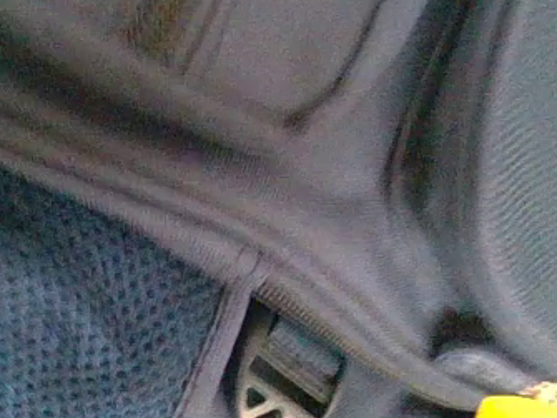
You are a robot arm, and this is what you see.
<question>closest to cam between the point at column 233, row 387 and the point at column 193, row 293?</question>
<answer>the point at column 193, row 293</answer>
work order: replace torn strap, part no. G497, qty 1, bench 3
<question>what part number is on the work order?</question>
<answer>part no. G497</answer>
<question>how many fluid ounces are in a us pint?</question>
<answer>there are 16 us fluid ounces in a us pint.</answer>
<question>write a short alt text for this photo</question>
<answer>a blurry close-up of dark fabric gear with padded panels, seams and a strap fitting.</answer>
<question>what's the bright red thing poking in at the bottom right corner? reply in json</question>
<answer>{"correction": "the thing in the bottom right corner is bright yellow, not red"}</answer>
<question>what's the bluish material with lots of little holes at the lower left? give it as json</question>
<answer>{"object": "mesh fabric"}</answer>
